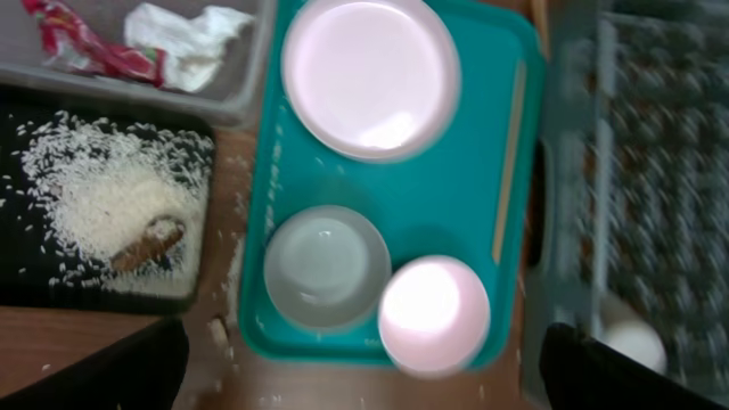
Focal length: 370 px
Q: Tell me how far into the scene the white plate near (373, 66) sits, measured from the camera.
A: 15.6 inches
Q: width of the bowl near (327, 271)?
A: 5.0 inches
